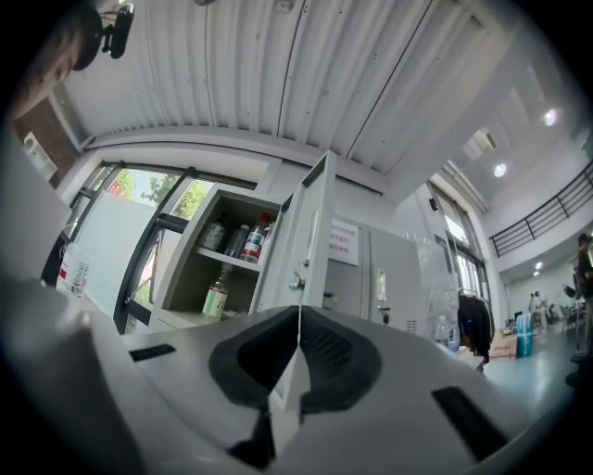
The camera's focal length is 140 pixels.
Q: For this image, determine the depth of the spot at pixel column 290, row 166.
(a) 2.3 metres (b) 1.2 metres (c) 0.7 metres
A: (b) 1.2 metres
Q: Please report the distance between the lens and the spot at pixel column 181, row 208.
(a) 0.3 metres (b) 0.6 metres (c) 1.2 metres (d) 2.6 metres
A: (c) 1.2 metres
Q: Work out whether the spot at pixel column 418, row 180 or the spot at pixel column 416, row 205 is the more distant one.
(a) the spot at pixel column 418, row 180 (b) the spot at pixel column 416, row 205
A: (b) the spot at pixel column 416, row 205
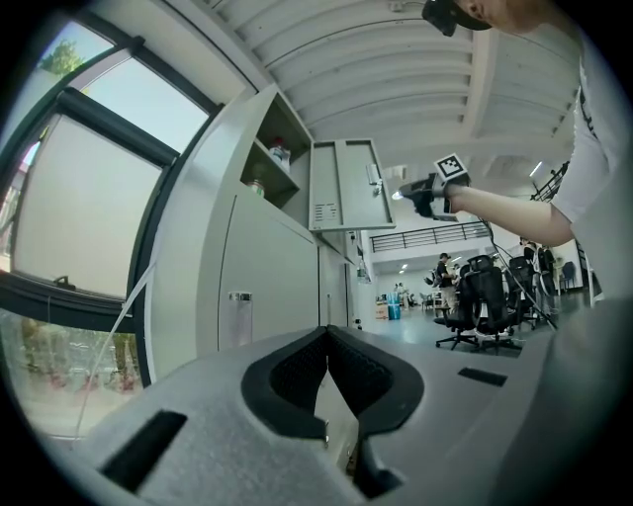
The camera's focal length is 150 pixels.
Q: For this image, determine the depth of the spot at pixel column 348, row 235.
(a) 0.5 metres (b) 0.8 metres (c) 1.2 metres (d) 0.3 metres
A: (b) 0.8 metres
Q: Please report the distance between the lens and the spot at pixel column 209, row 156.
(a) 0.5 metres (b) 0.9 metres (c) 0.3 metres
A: (c) 0.3 metres
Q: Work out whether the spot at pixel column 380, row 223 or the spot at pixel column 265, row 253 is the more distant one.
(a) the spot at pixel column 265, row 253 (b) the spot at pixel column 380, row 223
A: (b) the spot at pixel column 380, row 223
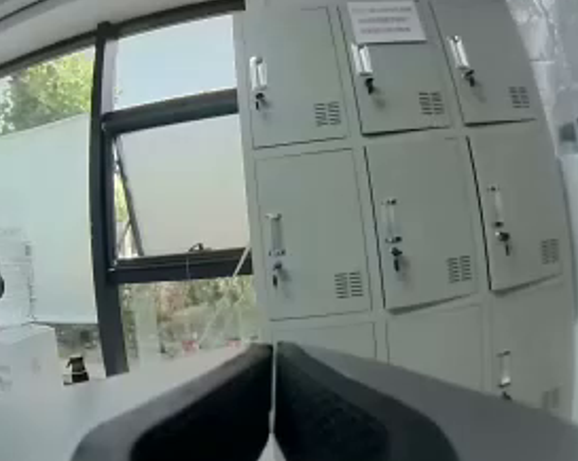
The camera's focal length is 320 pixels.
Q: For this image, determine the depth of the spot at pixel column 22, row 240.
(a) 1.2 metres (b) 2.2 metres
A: (a) 1.2 metres
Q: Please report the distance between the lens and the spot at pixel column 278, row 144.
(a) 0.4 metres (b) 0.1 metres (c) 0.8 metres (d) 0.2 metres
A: (c) 0.8 metres
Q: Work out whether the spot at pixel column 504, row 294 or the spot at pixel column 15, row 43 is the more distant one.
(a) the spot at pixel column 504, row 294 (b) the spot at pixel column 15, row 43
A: (b) the spot at pixel column 15, row 43
